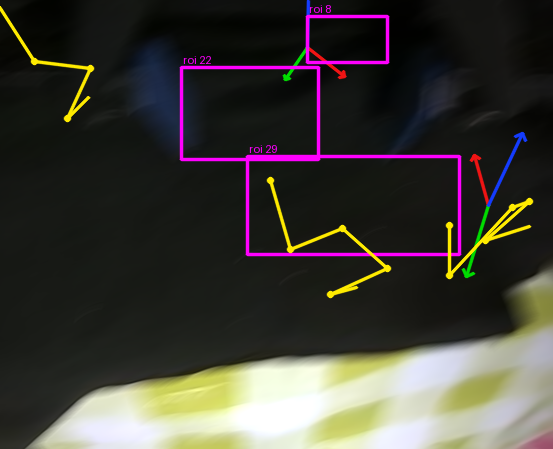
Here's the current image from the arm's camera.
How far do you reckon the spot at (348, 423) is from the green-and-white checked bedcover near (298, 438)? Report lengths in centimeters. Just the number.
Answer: 4.0
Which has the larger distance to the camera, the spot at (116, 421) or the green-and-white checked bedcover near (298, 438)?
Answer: green-and-white checked bedcover near (298, 438)
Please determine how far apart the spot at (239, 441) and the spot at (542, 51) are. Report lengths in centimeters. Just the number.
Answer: 36.6
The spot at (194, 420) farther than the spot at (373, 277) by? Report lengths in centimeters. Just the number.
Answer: 14.2
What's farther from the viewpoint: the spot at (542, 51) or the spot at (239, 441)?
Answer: spot at (239, 441)
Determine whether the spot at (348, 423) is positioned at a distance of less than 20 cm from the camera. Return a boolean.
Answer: False
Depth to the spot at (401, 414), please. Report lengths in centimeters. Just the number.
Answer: 41.6
